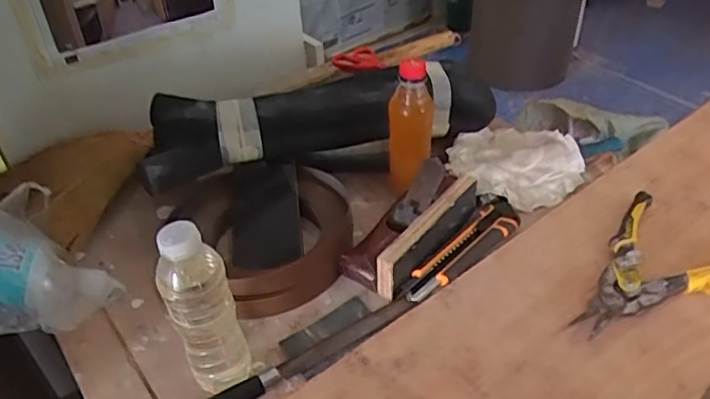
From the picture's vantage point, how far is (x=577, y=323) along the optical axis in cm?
57.5

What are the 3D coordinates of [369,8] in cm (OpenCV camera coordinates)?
(6.9, -90.7, 281.9)

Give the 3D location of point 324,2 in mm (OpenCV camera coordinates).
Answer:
(-130, -837, 2521)

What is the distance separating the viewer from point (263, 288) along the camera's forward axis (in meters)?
0.61

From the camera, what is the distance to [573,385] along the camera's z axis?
1.774ft

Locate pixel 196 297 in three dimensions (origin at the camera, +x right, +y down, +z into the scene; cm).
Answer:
(-12.9, 7.9, 48.3)

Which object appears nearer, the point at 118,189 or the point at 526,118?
the point at 118,189

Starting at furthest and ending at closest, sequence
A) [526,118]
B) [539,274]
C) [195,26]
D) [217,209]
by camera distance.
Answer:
[526,118], [195,26], [217,209], [539,274]

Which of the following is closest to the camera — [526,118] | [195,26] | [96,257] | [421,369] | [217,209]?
[421,369]

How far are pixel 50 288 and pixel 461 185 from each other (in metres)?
0.46

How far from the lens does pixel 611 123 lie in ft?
3.79

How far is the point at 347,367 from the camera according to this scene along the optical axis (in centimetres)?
56.9

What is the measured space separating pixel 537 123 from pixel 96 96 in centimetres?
81.8

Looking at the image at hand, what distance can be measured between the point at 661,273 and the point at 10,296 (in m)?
0.68

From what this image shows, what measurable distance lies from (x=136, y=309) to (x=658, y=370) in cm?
53.4

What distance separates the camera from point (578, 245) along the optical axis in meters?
0.67

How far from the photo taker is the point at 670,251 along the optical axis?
0.67 meters

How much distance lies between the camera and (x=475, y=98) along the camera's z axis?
77.6 cm

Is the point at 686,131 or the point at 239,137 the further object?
the point at 686,131

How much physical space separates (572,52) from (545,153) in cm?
193.3

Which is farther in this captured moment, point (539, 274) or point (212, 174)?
point (212, 174)

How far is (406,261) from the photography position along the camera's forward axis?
0.62 meters

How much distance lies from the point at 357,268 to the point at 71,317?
30.0cm
